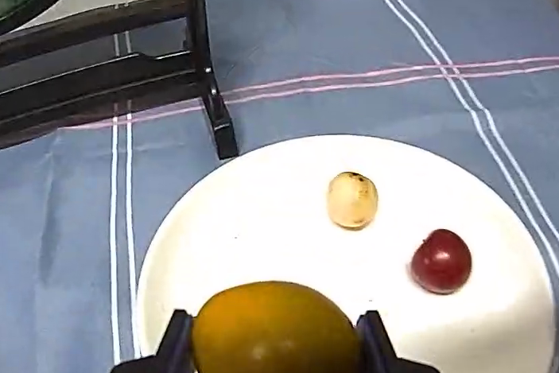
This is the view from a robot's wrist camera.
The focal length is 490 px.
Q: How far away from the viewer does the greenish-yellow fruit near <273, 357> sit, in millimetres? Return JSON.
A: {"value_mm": 99}
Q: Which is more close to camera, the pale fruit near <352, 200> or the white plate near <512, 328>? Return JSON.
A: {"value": "white plate"}
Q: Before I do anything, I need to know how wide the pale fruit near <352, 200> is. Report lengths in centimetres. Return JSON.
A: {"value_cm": 3.5}
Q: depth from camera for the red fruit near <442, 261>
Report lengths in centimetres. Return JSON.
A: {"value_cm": 28.7}
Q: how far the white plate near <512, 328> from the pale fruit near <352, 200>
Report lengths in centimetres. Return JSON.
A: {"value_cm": 13.6}
